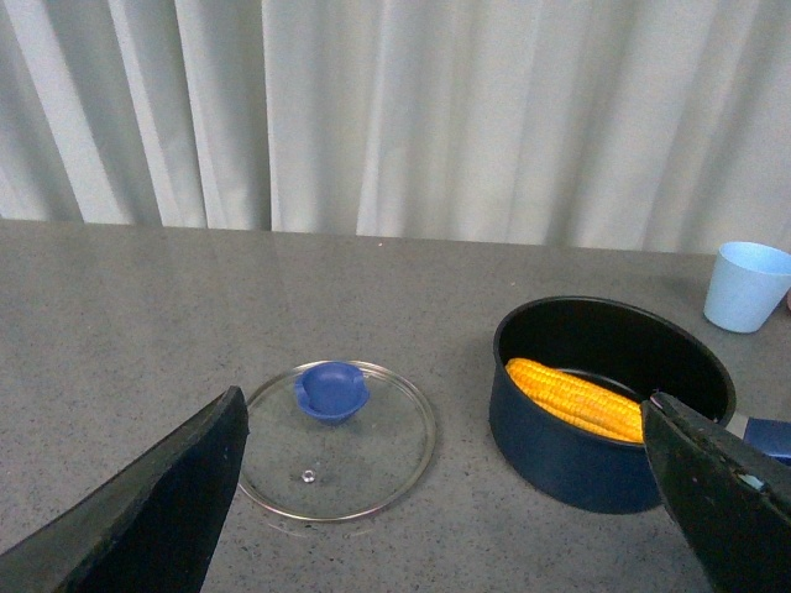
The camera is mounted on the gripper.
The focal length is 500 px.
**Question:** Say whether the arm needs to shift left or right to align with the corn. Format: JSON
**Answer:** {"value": "right"}

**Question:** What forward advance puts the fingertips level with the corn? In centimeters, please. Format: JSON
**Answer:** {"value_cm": 20}

